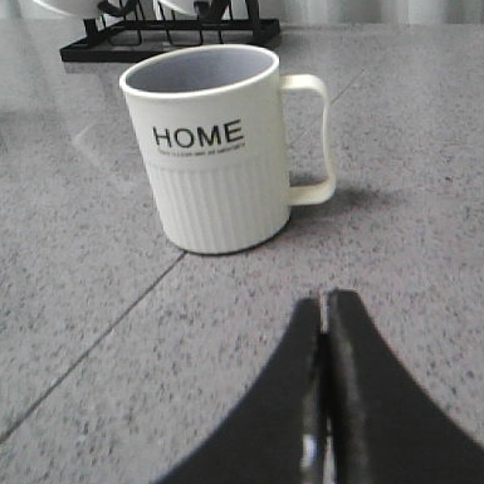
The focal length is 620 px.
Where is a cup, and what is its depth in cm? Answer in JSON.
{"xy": [204, 104], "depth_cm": 29.0}
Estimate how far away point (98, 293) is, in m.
0.319
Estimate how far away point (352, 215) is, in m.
0.364
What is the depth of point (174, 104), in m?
0.289
